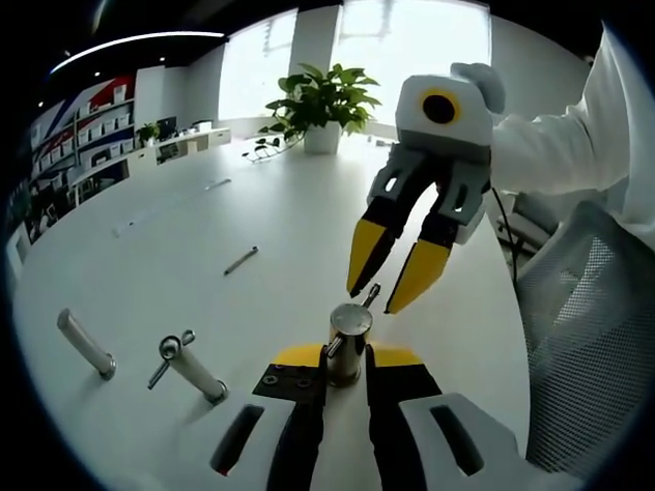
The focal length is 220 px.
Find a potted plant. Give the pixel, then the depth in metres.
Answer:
(323,98), 0.644 metres

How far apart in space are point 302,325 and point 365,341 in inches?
3.14

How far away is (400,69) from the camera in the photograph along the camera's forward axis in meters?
1.732

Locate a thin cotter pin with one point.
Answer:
(368, 296)

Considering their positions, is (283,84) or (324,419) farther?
(283,84)

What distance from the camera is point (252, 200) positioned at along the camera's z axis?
0.366 metres

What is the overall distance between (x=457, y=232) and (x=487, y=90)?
11.3 cm

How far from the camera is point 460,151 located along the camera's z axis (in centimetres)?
13.2

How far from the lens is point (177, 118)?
3725 mm

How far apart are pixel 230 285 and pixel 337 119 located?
0.650m

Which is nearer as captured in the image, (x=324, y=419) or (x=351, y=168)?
(x=324, y=419)

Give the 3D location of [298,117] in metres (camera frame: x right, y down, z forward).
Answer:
(-0.101, -0.426, 0.642)

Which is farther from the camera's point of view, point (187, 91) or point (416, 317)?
point (187, 91)

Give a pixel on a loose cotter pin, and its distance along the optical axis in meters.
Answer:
(241, 260), 0.226 meters

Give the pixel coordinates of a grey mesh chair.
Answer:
(587, 328)

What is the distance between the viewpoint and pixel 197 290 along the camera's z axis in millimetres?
186

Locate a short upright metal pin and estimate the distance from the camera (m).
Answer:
(349,330), 0.094 m

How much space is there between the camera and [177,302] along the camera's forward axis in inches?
6.62

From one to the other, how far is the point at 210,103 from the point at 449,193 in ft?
15.838

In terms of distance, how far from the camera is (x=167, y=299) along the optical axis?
0.169 metres

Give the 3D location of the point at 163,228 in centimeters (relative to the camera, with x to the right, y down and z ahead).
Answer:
(-26.0, -2.8, 27.5)

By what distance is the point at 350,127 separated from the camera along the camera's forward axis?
0.761 m
